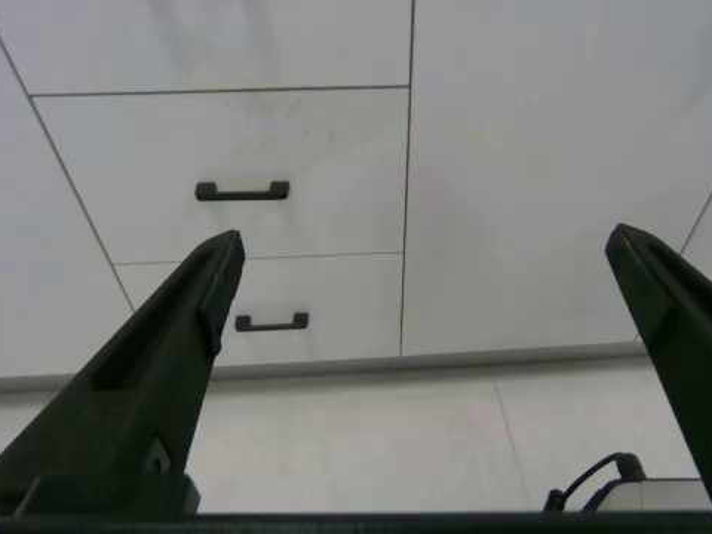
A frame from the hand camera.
Prompt: What depth does the camera see point (17, 25) at? Roughly is fine. Don't use digits.
Response: Forty-six centimetres.

Prompt: Point (570, 395) closer than 180 centimetres to the lens?
Response: Yep.

Prompt: Find the distance between point (568, 33) and the camera. Roughly is fine. Don't use digits.
Response: Forty-six centimetres.

Prompt: Of point (430, 383) and point (98, 279), which sits deeper in the scene?
Response: Point (430, 383).

Prompt: Range to point (700, 239)? Roughly is fine. Don't use digits.
Response: Sixty-three centimetres.

